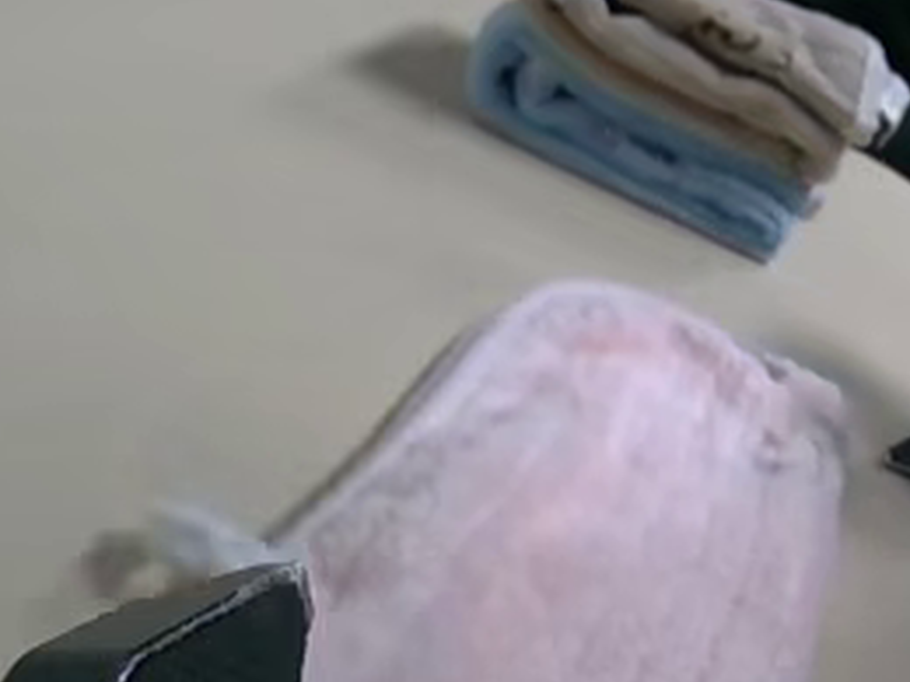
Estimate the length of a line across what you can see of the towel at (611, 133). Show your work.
Physical size: about 15.1 cm
Opposite edges: (475, 48), (781, 238)
Apparent size = sqrt((781 - 475)^2 + (238 - 48)^2) = 360 px
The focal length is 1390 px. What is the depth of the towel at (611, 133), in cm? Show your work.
Distance = focal length * physical size / apparent size = 1390 * 15.1 / 360 = 58.3 cm
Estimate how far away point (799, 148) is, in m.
0.58
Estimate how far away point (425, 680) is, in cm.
25.8
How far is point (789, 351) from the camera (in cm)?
52.8
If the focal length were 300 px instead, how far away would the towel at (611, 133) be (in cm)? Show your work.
Distance = focal length * physical size / apparent size = 300 * 15.1 / 360 = 12.6 cm
